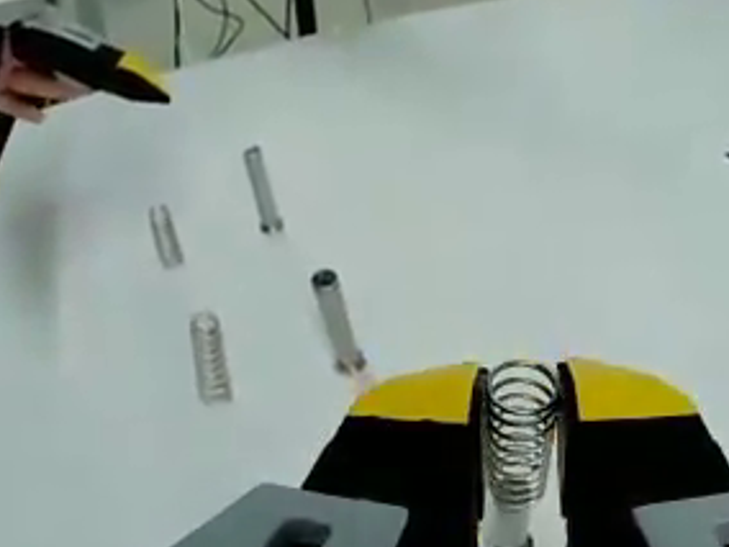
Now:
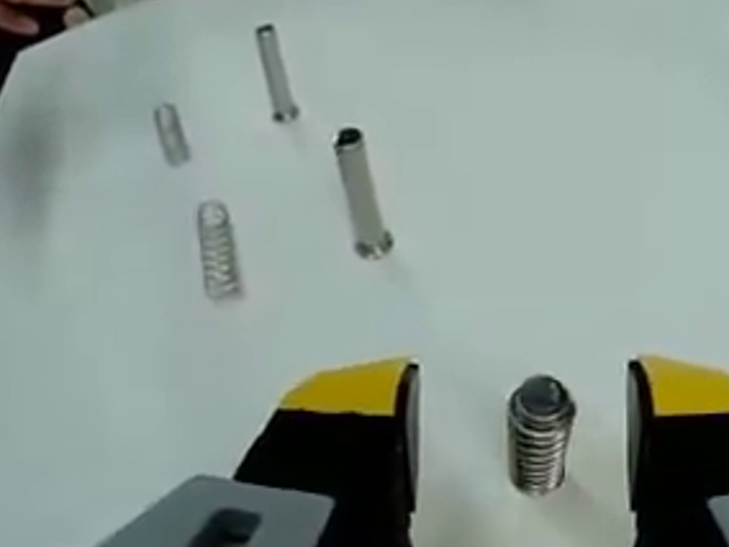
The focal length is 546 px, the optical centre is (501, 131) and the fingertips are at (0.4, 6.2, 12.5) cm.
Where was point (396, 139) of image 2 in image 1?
[373, 260]
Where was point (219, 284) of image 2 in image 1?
[211, 387]
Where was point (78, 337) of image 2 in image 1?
[81, 423]
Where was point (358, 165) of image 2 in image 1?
[334, 303]
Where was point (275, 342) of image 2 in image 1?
[261, 443]
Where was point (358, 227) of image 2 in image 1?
[336, 347]
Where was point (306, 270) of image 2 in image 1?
[289, 381]
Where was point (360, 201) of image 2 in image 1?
[337, 329]
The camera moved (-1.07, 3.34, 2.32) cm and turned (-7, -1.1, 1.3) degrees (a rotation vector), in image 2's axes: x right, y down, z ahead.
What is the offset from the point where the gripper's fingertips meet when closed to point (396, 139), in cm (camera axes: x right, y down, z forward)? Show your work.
Same point in image 1: (373, 260)
Lens distortion: too large to triangulate
Depth by eye ~ 28.8 cm
Right of the camera = (x - centre x) * depth / focal length = (396 - 501) * 28.8 / 546 = -5.5 cm
Down from the camera = (y - centre y) * depth / focal length = (139 - 131) * 28.8 / 546 = 0.4 cm
From the fingertips = (right, down, depth) - fingertips = (-5.5, 0.4, 28.8) - (0.4, 6.2, 12.5) = (-5.9, -5.8, 16.3) cm
If I closed now, would that point be between the fingertips? no
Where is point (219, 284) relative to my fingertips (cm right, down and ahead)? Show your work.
Same point in image 1: (211, 387)
Lens distortion: too large to triangulate
Depth by eye ~ 20.2 cm
Right of the camera ~ -12.0 cm
Down from the camera ~ 6.5 cm
From the fingertips = (right, down, depth) - fingertips = (-12.0, 6.5, 20.2) - (0.4, 6.2, 12.5) = (-12.4, 0.3, 7.7) cm
If I closed now, would that point be between the fingertips? no
